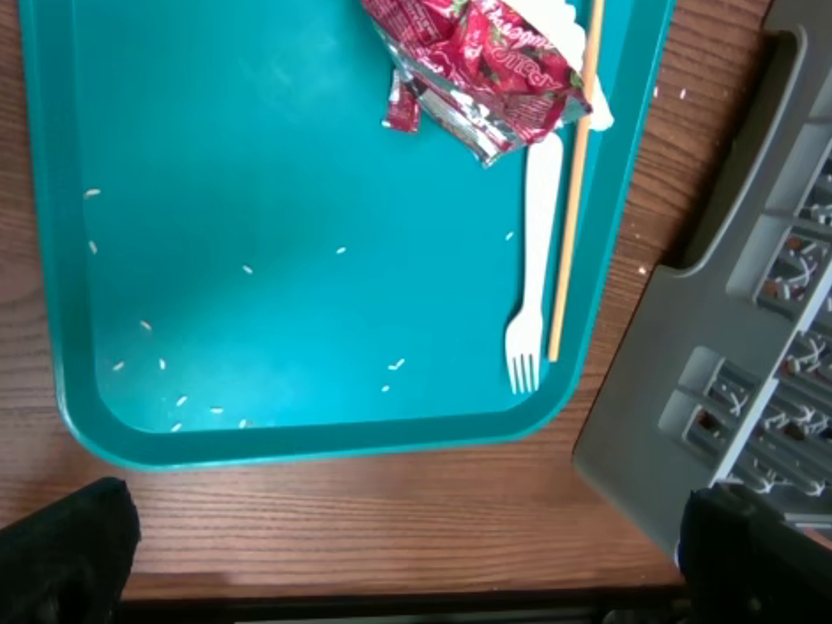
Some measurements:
Would at least one of these be false in the camera view: 'the fork located at <539, 179> is right of the gripper', 'the gripper is left of the fork located at <539, 179>'?
no

Scanning sideways across the image, starting from which edge, left or right, would the teal tray located at <209, 87> turn up later?
right

